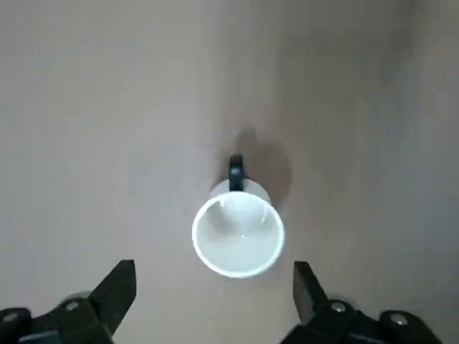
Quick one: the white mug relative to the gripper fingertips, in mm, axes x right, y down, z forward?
(19, 31, 220)
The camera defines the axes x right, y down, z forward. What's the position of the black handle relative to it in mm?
(7, -1, 297)
